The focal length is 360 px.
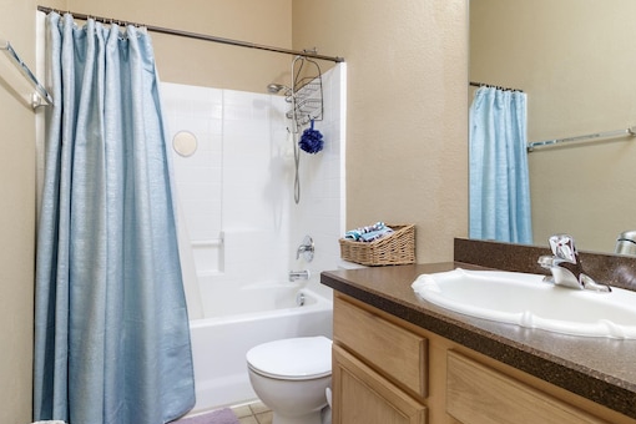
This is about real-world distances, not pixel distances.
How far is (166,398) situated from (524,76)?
2006mm

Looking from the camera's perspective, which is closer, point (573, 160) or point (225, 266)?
point (573, 160)

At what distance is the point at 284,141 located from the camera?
2.80 meters

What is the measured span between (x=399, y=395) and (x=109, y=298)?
4.30ft

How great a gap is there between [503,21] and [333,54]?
1.15 m

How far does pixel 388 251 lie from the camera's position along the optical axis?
148 centimetres

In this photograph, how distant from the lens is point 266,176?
276 cm

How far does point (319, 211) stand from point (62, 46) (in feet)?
5.24

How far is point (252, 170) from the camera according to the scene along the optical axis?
2709 mm

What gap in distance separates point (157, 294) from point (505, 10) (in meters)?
1.82

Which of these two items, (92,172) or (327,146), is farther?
(327,146)

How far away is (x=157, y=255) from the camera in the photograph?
171cm

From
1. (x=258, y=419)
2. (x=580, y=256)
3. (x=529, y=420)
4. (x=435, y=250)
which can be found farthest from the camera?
(x=258, y=419)

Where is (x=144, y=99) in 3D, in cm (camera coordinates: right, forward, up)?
(-85, 169, 55)

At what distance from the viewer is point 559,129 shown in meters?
1.12

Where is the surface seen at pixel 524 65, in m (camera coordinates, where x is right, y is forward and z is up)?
(0.67, 1.21, 0.48)

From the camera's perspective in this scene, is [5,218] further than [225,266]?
No

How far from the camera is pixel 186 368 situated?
179 centimetres

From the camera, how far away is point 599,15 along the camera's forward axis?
1.01 metres

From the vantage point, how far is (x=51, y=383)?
60.5 inches

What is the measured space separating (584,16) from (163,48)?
2.37 m

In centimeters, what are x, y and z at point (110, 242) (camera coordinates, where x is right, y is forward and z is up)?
(-93, 157, -13)

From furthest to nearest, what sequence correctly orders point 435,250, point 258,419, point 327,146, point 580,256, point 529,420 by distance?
point 327,146, point 258,419, point 435,250, point 580,256, point 529,420
